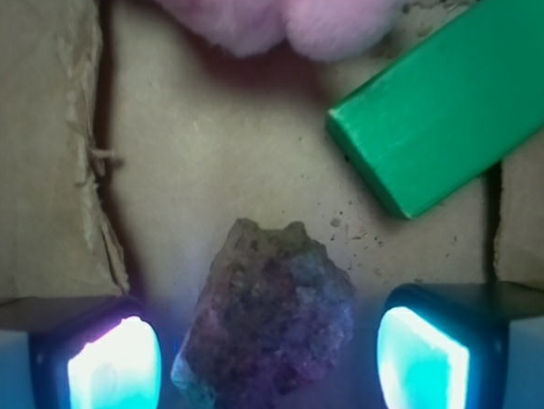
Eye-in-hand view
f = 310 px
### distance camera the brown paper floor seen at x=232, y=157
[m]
Close to 0.076 metres.

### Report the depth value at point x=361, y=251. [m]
Roughly 0.077 metres.

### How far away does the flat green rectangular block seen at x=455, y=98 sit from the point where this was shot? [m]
0.061 metres.

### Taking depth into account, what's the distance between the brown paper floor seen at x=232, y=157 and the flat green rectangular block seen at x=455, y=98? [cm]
I'd say 5.0 centimetres.

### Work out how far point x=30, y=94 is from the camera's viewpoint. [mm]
Roughly 70 millimetres from the viewpoint.

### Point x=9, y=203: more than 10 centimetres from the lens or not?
No.

